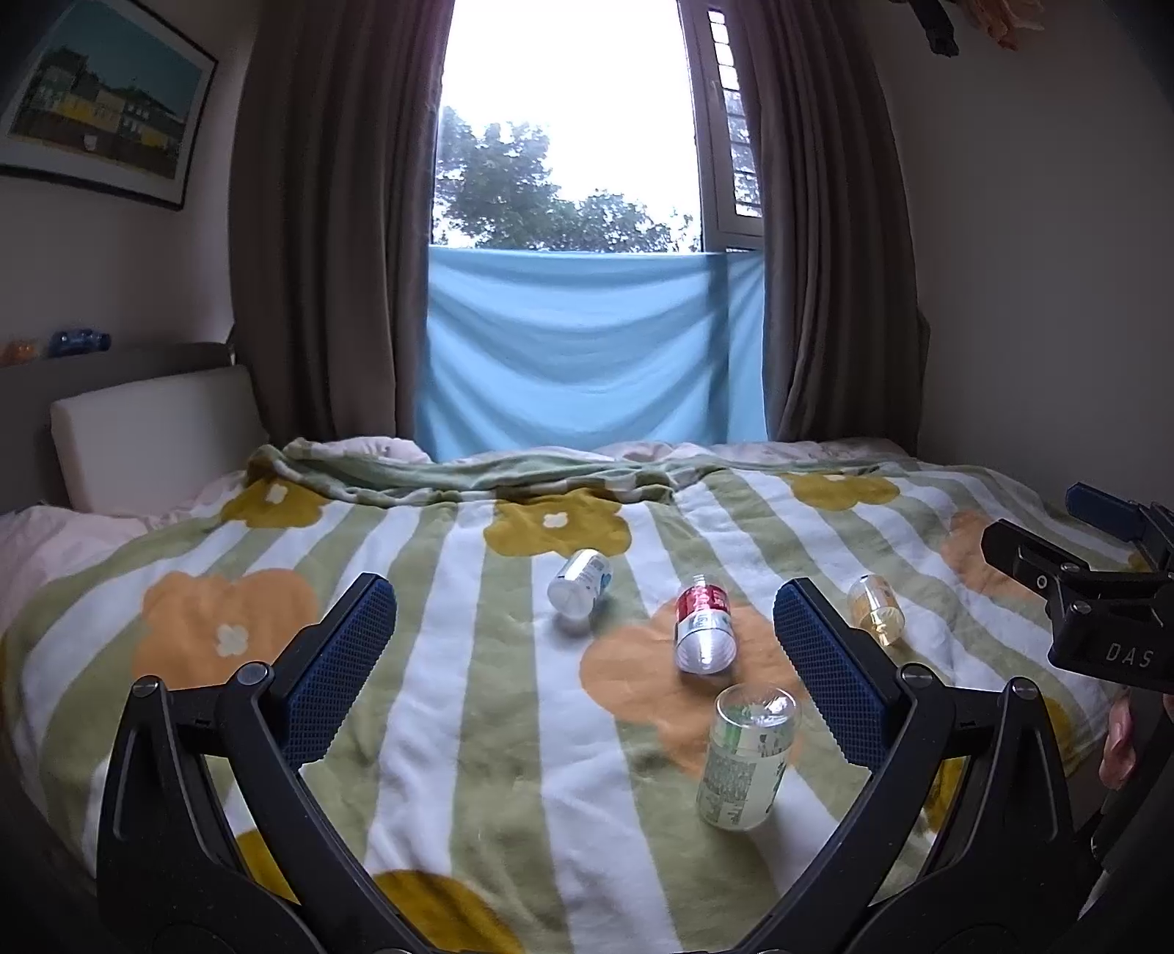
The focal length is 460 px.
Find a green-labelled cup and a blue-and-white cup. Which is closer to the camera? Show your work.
Green-labelled cup: at (749, 756), depth ≈ 22.9 cm
Blue-and-white cup: at (580, 580), depth ≈ 54.8 cm
Compare the depths: 22.9 < 54.8
Closer to the camera: green-labelled cup
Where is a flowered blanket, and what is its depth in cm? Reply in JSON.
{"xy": [470, 661], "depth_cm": 46.8}
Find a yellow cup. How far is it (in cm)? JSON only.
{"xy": [875, 607], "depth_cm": 43.4}
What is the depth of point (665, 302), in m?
1.330
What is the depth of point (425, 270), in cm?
112.6
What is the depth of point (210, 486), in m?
0.776
